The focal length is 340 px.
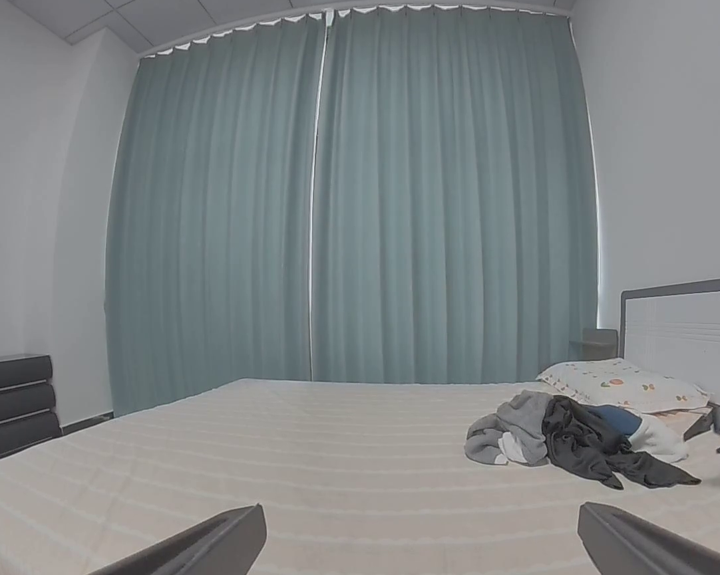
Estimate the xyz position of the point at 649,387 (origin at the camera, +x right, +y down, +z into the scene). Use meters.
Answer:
(0.933, 0.298, 0.840)

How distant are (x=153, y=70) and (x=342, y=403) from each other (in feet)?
9.929

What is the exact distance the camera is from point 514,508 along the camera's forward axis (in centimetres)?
44.5

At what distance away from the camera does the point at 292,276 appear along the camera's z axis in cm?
205.8

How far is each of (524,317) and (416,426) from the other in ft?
3.967

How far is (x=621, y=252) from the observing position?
1.478m

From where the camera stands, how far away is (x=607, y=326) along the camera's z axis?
1588 mm

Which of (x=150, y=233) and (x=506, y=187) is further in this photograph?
(x=150, y=233)

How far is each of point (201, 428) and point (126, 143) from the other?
8.381ft

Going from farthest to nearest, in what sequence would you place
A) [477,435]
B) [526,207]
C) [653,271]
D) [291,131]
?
[291,131] → [526,207] → [653,271] → [477,435]

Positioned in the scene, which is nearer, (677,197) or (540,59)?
(677,197)

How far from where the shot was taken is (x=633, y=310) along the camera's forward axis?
51.69 inches

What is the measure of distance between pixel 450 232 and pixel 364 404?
114.2 cm

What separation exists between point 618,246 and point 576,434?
1.374m

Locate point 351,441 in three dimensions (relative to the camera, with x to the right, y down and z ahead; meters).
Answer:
(-0.029, 0.384, 0.813)

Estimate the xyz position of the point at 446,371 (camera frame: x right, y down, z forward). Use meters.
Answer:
(0.485, 0.468, 1.857)

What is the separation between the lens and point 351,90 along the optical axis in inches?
82.93

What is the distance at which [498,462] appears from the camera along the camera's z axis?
61.7 centimetres

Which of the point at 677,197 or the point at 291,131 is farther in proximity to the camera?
the point at 291,131

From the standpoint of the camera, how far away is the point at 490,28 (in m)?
1.997

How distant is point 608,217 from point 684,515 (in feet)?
5.824

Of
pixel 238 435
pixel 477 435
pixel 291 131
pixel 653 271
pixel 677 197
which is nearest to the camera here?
pixel 477 435

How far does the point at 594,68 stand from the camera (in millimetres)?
1664
